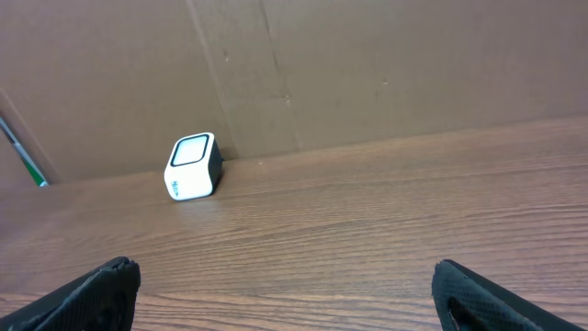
65 cm — is the surface at (351, 271) closer than that to the camera? (Y/N)
Y
Depth comparison between the surface at (188, 151) and the surface at (133, 177): which is farther?
surface at (133, 177)
Say the depth of the surface at (267, 130). Use centimeters. A rough figure will do. Leave out the unit.
66
what depth is the surface at (408, 44) at
Use centimeters. A rough figure will do. Leave out the unit.
53
Checking: how far is the surface at (208, 171) from my camera right now in centimeters? A rough figure will do. Leave out the unit.
55
Find the depth of the surface at (386, 150). Use centimeters. A rough figure will do. Leave out the unit.
57
